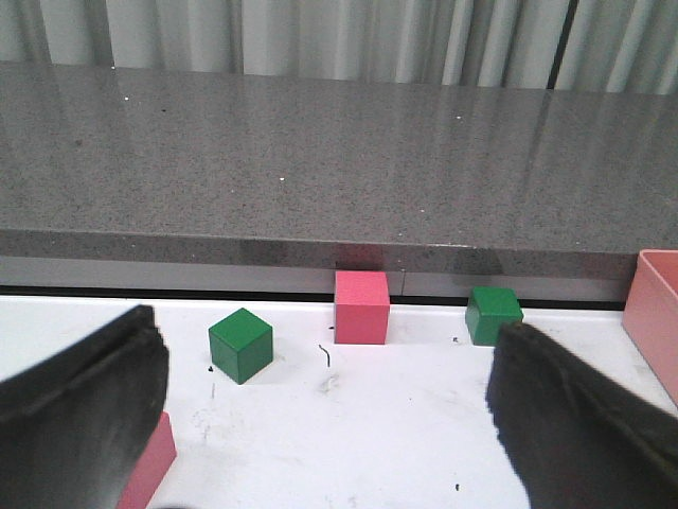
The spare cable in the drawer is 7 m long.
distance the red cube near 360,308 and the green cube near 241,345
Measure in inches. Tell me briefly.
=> Around 5.2 inches, point to point.
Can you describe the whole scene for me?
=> A white, slightly marked surface holds a few green and reddish-pink blocks, with dark blurry gripper fingers reaching in from both sides. Behind it is a speckled dark grey slab, with a pale ridged panel or curtain at the very back.
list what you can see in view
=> Green blocks, reddish-pink blocks, a pinkish-red box-like object at the right edge, dark gripper fingers, a white surface, a speckled grey slab and a pale ridged backdrop.
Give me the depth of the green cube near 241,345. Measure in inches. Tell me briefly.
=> Close to 20.6 inches.
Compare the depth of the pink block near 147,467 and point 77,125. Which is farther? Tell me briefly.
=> Point 77,125, I'd say.
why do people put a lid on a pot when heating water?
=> The lid traps heat and steam, so the water boils sooner.
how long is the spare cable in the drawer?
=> The spare cable is 7 m long.
